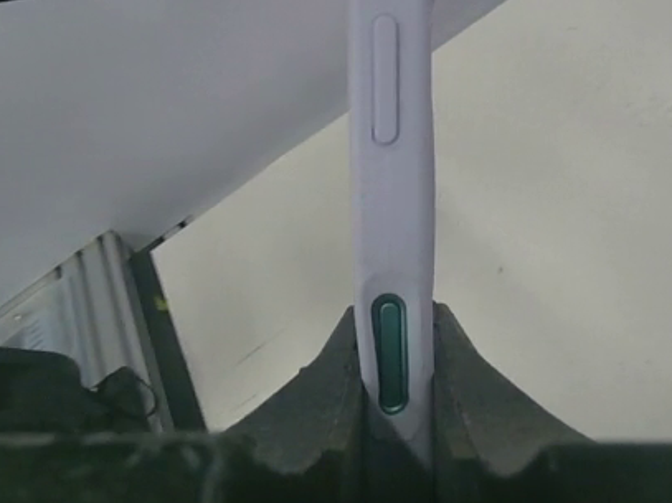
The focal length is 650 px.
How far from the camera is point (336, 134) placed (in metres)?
0.700

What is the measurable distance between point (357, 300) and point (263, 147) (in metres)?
0.712

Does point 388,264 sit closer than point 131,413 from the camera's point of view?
Yes

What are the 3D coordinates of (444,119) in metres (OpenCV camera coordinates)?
(0.110, -0.132, 0.635)

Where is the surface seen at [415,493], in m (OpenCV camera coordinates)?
(0.012, 0.038, 0.099)

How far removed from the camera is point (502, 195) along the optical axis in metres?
0.545

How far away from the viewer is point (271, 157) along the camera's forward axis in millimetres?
808

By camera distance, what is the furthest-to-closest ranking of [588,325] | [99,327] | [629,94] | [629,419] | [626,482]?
[99,327]
[629,94]
[588,325]
[629,419]
[626,482]

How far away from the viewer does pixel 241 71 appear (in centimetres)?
72.6

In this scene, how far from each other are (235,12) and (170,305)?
31.0 cm

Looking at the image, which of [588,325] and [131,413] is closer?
[588,325]

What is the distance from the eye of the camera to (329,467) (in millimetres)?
66

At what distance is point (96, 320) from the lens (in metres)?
0.698

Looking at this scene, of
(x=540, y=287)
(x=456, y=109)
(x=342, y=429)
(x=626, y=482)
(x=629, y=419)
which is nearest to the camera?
(x=626, y=482)

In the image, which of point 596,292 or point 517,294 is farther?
point 517,294

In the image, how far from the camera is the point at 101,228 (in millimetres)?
783

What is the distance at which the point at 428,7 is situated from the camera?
0.298 ft

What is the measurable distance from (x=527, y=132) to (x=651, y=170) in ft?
0.399

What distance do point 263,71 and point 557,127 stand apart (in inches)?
13.42

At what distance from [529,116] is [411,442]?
53.8cm

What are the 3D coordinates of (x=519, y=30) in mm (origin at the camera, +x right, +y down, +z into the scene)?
(195, -235, 663)

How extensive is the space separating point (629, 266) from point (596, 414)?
0.382ft

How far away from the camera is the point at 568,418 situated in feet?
1.353
